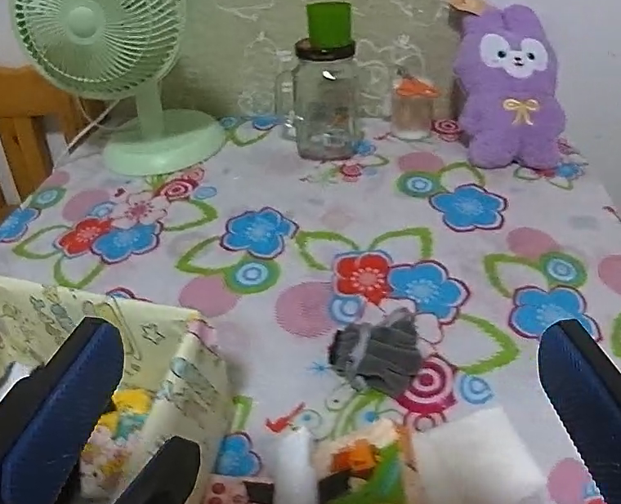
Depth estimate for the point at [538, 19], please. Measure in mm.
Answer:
roughly 575 millimeters
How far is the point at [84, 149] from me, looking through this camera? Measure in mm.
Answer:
roughly 682 millimeters
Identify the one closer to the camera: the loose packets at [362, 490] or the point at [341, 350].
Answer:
the loose packets at [362, 490]
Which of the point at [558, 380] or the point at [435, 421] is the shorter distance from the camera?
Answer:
the point at [558, 380]
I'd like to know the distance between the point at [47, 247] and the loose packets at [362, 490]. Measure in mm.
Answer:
roughly 416 millimeters
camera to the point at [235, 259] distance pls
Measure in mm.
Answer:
roughly 474 millimeters
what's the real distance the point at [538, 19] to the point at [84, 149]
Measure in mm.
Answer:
roughly 674 millimeters
